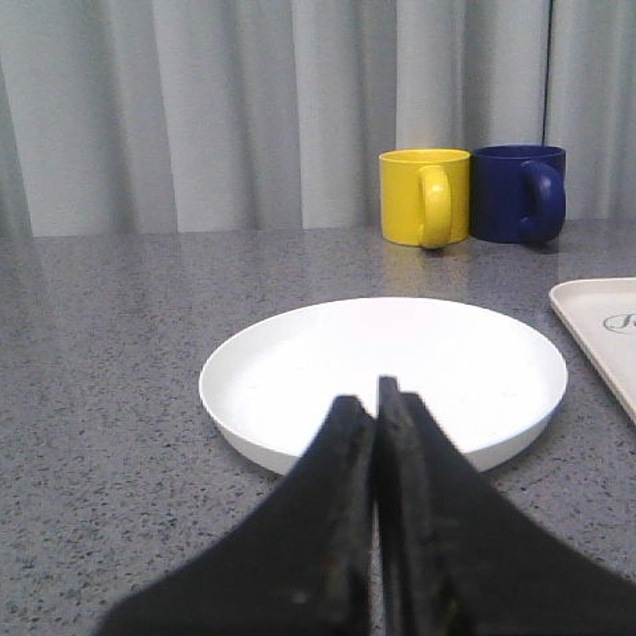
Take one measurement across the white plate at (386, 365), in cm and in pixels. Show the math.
Physical size ≈ 17.9 cm
Opposite edges: (199, 388), (567, 381)
Size in pixels = √((567 − 199)² + (388 − 381)²) = 368 px
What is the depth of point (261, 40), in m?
0.678
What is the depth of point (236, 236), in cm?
69.2
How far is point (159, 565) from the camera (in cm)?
23.4
